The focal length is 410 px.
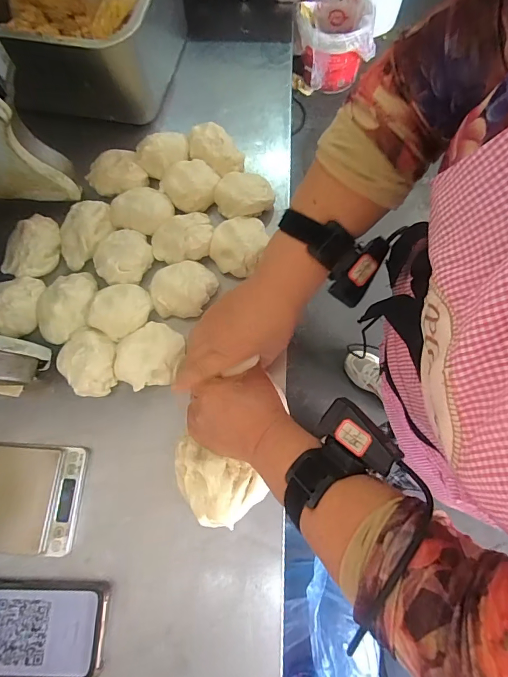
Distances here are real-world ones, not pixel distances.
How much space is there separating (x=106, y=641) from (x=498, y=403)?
0.437 meters

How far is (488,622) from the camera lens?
0.229 m

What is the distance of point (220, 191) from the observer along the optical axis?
518 mm

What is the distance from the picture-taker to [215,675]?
42.8cm

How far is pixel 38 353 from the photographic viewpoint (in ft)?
1.533

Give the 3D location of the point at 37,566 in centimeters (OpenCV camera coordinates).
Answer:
(-22.0, 23.0, 45.7)

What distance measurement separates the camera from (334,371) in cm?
126.1

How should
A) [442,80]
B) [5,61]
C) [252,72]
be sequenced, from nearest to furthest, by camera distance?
[442,80], [5,61], [252,72]

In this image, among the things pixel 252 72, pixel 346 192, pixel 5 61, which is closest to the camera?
pixel 346 192

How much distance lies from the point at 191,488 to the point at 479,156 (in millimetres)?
375

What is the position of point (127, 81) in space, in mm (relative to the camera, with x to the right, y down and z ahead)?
(-159, -329, 494)

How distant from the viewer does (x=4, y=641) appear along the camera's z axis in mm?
436

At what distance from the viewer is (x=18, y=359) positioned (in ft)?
1.465

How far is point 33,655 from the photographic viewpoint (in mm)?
431

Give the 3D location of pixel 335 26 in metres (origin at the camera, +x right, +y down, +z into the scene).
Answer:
(0.322, -1.233, 1.463)

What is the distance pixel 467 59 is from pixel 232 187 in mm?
321

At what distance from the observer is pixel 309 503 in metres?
0.328

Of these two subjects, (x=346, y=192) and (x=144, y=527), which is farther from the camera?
(x=144, y=527)

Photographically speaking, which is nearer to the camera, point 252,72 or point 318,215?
point 318,215

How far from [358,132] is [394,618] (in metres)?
0.340

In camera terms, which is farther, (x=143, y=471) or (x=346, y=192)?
(x=143, y=471)

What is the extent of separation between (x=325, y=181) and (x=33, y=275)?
388mm

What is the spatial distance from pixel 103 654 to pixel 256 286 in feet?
1.258
